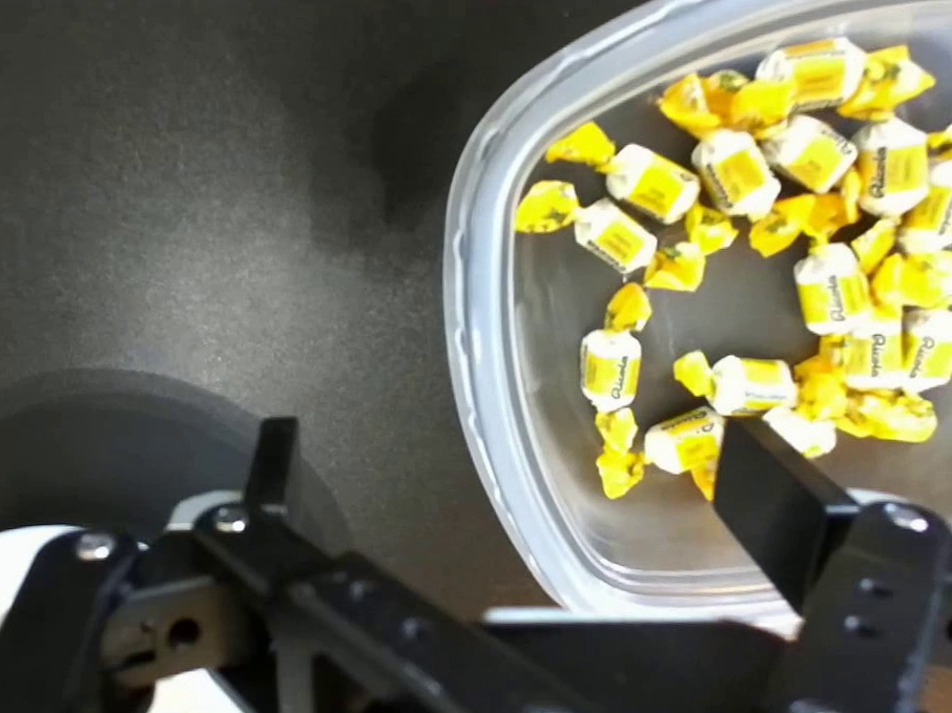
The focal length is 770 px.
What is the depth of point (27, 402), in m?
0.261
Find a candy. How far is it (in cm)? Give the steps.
Pixel: (936, 334)
Edge pixels: (933, 387), (936, 309)
Span in pixels = √((936 - 933)² + (387 - 309)²) = 78 px
Actual span ≈ 2.4 cm
Depth = focal length · actual span / span in pixels = 770 · 2.4 / 78 = 23.7 cm
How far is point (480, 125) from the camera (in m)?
0.223
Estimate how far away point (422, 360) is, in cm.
25.1
